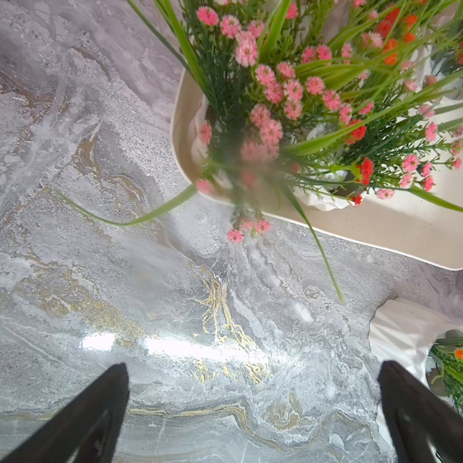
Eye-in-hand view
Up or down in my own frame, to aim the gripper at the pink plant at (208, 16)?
up
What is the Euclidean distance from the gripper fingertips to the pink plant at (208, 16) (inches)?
5.8 inches
